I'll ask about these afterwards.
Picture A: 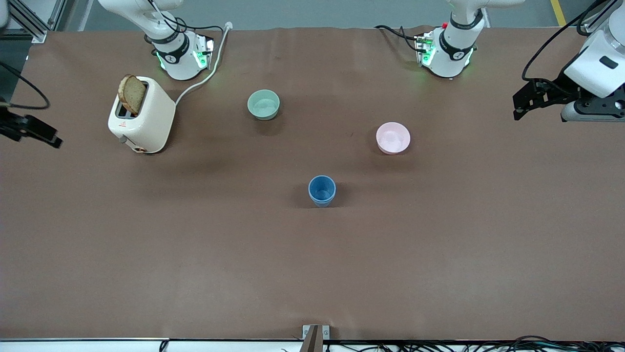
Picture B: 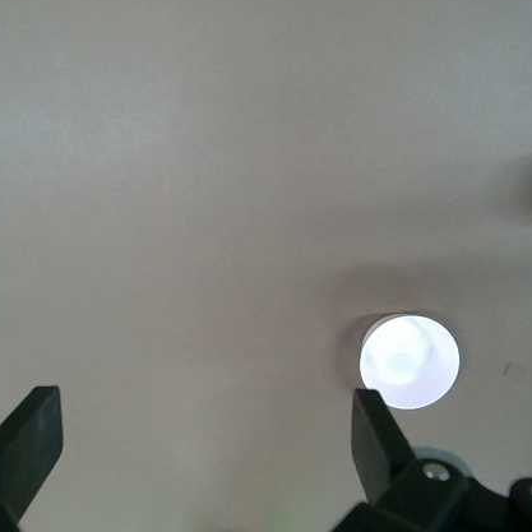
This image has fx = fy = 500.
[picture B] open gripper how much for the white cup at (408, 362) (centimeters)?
12.0

